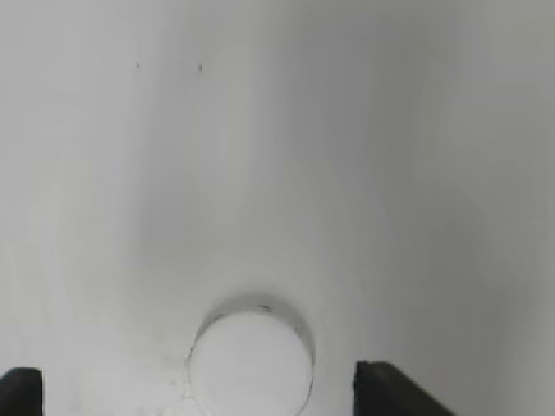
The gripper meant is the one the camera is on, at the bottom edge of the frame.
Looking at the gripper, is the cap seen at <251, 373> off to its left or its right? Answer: Right
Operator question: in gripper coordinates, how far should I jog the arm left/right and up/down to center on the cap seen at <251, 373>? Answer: Right: 0.7 in, then down: 1.5 in
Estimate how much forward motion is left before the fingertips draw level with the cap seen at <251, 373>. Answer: 2.8 in
